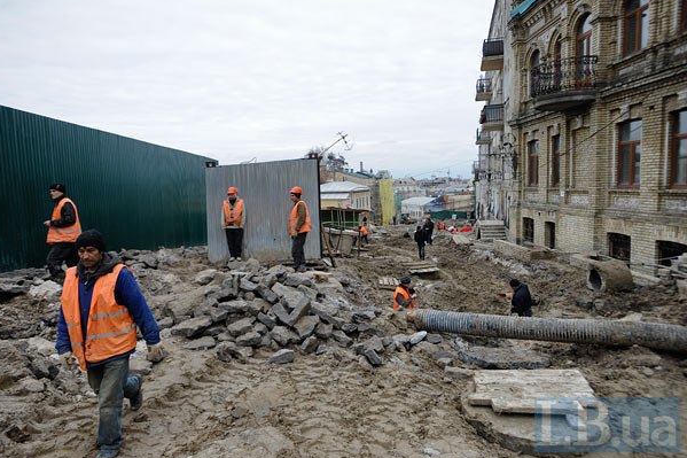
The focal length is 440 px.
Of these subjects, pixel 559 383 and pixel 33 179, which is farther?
pixel 33 179

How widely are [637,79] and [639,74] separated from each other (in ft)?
0.79

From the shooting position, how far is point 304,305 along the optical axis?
6.55 meters

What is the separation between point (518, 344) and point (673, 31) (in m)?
8.65

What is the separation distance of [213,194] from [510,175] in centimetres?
1529

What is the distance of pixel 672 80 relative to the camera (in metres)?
10.6

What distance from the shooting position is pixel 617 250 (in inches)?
522

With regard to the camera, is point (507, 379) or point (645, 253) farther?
point (645, 253)

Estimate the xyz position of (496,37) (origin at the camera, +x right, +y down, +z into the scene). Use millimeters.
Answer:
(11327, -14213, 32931)

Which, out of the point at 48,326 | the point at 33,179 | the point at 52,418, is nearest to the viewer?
the point at 52,418

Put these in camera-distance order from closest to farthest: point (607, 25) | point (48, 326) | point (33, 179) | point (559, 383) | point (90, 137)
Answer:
point (559, 383)
point (48, 326)
point (33, 179)
point (90, 137)
point (607, 25)

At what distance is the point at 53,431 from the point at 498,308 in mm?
9499

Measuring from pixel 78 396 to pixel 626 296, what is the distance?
33.3ft

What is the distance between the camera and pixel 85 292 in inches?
140

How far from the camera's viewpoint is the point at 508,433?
4351 millimetres

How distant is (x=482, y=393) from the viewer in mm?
4989

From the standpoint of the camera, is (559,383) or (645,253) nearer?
(559,383)

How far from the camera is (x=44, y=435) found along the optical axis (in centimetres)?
386

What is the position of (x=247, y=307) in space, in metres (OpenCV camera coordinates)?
(-1.42, 1.15, 6.53)

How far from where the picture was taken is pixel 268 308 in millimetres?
6783

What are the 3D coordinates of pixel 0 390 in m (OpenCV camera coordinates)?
(-3.33, 1.57, 4.31)

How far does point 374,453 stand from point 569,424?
6.70 feet

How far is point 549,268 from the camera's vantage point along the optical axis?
550 inches
